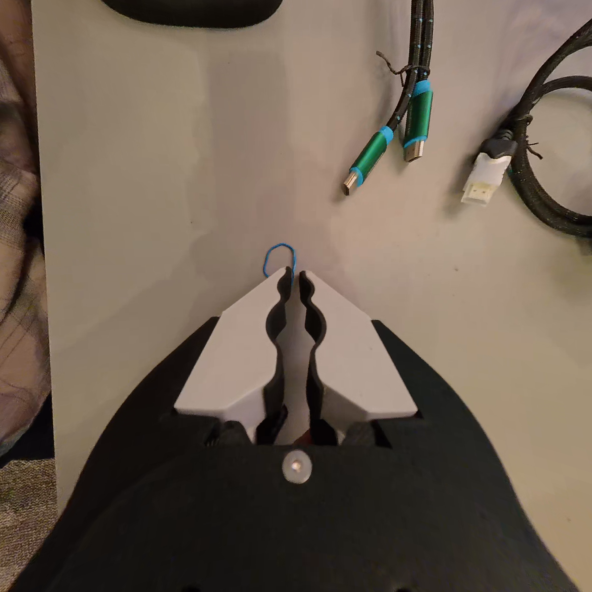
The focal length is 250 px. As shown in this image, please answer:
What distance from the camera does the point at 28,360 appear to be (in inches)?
6.86

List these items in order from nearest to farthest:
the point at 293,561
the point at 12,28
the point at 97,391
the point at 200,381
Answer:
the point at 293,561 → the point at 200,381 → the point at 97,391 → the point at 12,28

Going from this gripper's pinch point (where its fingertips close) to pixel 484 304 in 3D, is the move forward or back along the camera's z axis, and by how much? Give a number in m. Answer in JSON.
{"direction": "forward", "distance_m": 0.021}

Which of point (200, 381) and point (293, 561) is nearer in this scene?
point (293, 561)

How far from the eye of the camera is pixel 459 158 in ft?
0.585

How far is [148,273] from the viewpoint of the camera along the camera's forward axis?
0.471 feet

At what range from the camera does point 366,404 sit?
2.56 inches

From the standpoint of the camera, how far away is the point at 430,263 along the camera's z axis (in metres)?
0.170

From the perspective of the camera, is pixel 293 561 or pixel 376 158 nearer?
pixel 293 561

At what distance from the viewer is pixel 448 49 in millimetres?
182

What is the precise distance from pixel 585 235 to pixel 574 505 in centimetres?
19.0

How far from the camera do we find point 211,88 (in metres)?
0.155

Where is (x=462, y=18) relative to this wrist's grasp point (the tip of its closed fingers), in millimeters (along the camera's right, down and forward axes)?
(123, -193, 33)

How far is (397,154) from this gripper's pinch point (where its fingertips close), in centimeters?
11.0

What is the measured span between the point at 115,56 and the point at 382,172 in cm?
17.8

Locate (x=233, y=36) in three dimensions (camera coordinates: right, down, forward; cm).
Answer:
(-4.0, -16.7, 15.9)

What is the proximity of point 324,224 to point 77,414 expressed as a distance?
177 millimetres

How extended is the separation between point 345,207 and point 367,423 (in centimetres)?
13.7

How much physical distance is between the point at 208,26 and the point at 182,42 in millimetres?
19

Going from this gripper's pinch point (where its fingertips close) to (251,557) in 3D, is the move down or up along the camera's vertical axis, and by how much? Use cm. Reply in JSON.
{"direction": "down", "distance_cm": 5.6}

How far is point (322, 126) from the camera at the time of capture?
0.541ft

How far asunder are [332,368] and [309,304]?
0.034 metres

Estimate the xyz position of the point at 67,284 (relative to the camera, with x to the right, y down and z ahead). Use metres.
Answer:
(-0.126, -0.006, 0.137)

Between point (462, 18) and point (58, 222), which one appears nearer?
point (58, 222)

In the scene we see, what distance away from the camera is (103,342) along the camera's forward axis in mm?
138

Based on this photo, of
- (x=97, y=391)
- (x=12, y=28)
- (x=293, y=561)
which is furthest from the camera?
(x=12, y=28)

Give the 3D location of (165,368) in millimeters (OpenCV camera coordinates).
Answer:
(-39, 22, 75)
